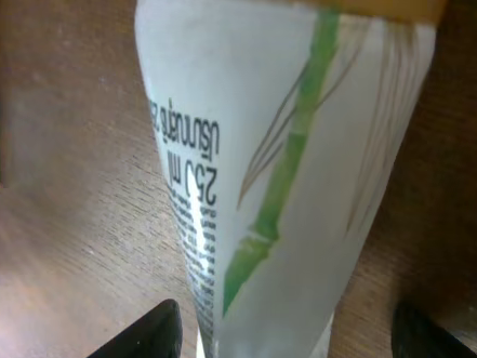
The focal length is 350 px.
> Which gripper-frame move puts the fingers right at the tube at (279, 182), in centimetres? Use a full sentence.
My fingers reach the tube at (279, 182) once I move 0.1 centimetres left, 4.6 centimetres up and 1.3 centimetres back.
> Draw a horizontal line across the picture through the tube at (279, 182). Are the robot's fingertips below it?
Yes.
